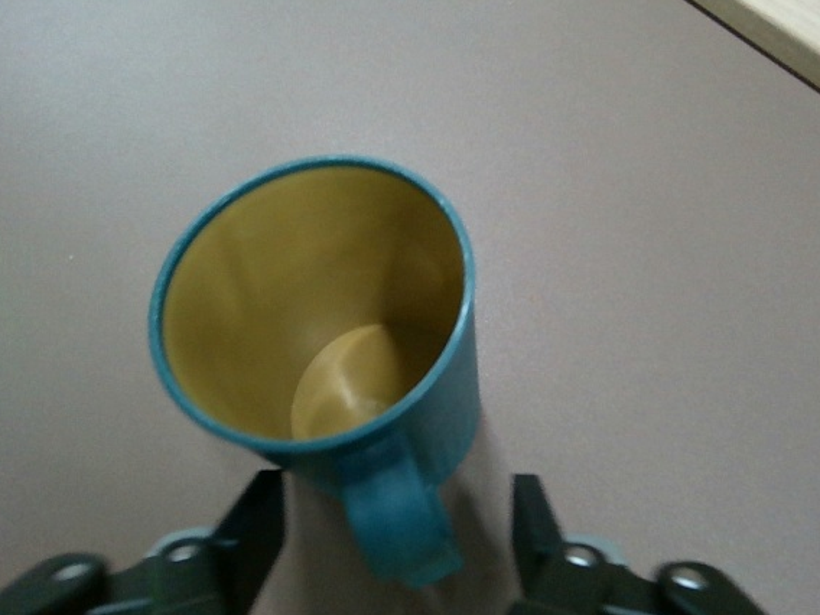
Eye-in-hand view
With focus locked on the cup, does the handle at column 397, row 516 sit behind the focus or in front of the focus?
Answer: in front of the focus
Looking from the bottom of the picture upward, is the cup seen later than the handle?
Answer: yes
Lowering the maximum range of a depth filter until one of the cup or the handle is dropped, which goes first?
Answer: the cup
